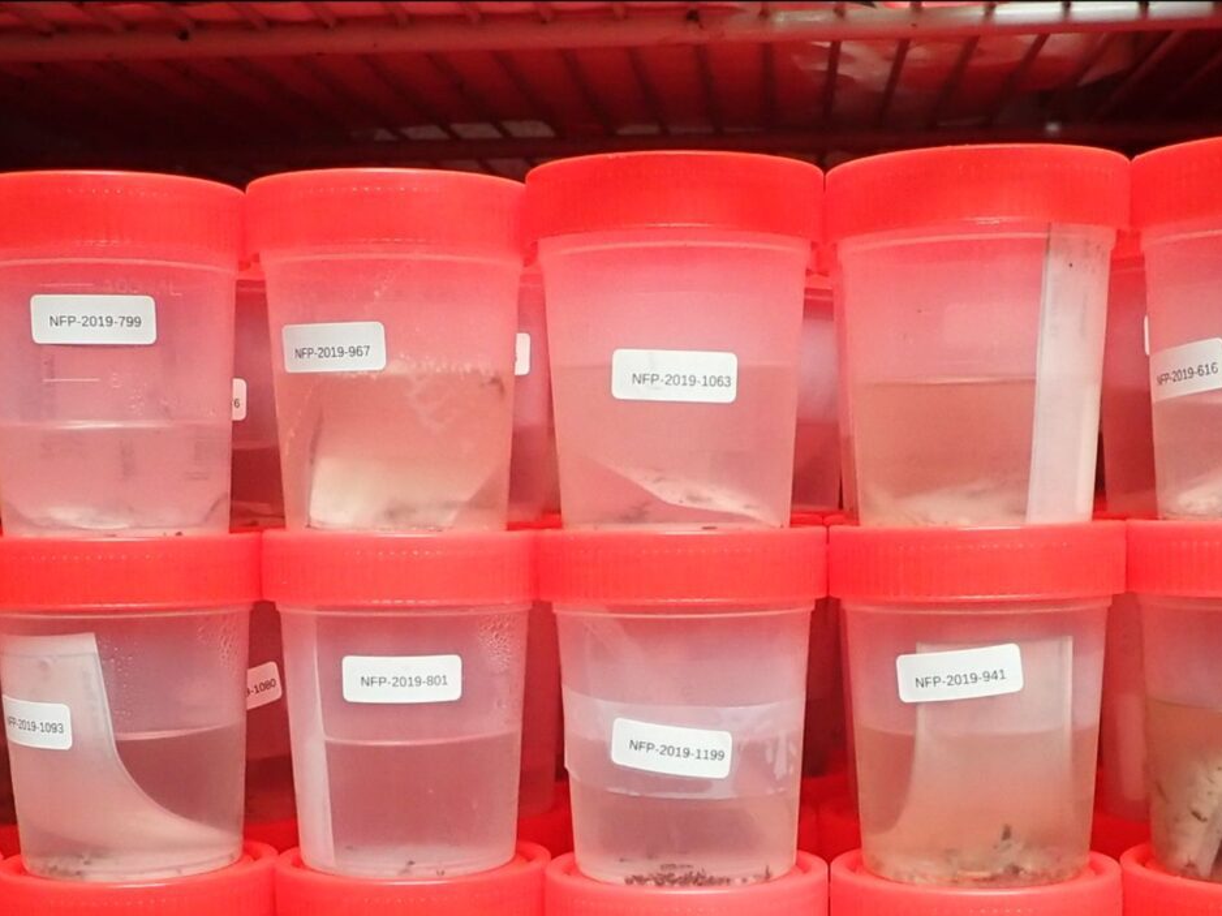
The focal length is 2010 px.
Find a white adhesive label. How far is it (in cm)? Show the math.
Pixel: (94, 319)
Edges: (31, 319), (155, 319)
Apparent span = 155 - 31 = 124 px
Actual span: about 3.0 cm
Distance from the camera = focal length * actual span / apparent span = 2010 * 3.0 / 124 = 48.6 cm
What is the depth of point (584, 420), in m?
0.49
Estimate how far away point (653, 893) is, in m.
0.49
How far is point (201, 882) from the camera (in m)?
0.50
